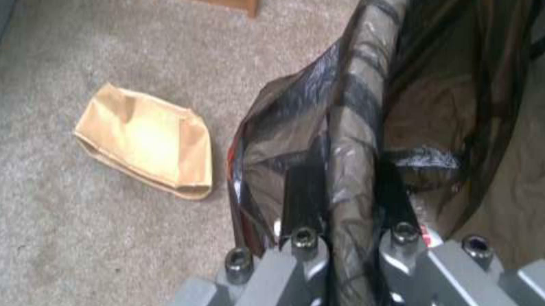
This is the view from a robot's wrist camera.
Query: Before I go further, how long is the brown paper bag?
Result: I'd guess 18.4 cm.
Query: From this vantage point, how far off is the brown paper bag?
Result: Depth: 48.5 cm.
